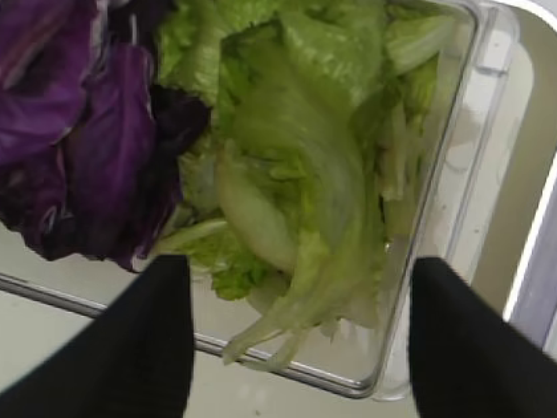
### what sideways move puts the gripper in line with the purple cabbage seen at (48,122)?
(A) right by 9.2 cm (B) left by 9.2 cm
B

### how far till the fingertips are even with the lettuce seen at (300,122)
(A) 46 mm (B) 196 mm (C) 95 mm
C

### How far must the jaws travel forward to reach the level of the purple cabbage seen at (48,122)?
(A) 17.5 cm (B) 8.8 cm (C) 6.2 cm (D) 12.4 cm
D

